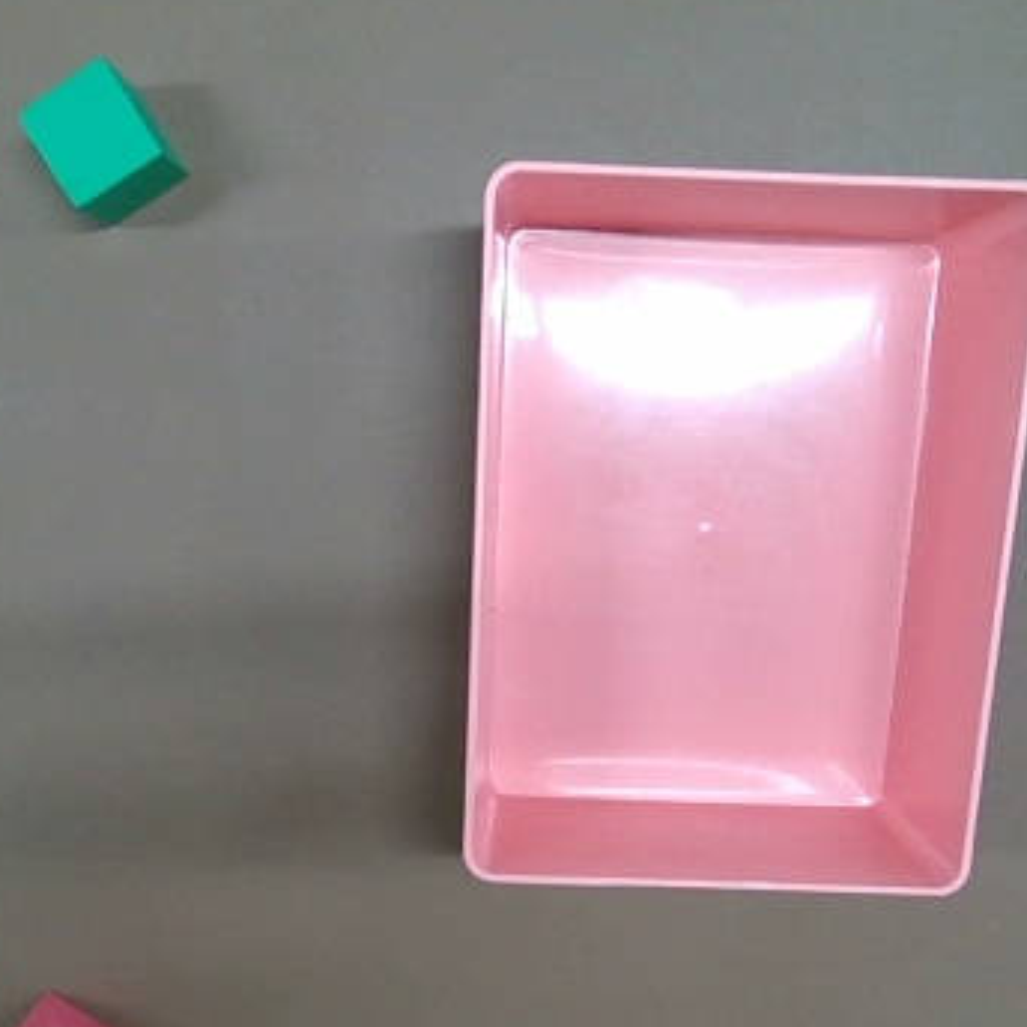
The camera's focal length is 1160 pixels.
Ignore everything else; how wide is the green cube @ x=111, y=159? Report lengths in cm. 5.1 cm
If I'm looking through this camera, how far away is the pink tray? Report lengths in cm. 59.4 cm
